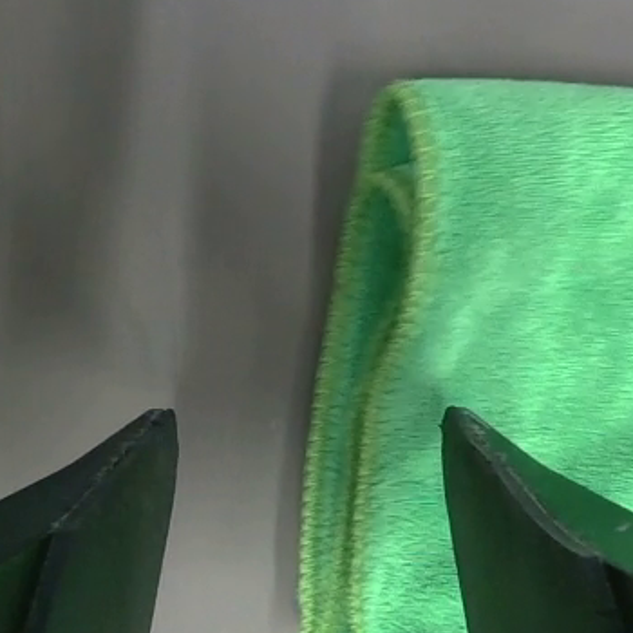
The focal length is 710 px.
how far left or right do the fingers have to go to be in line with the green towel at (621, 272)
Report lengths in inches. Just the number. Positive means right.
3
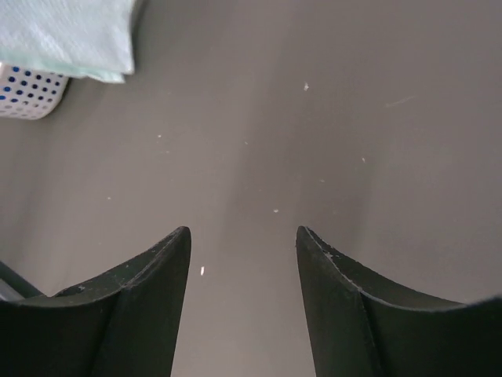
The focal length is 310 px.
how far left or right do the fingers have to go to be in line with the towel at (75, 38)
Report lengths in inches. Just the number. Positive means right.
-7
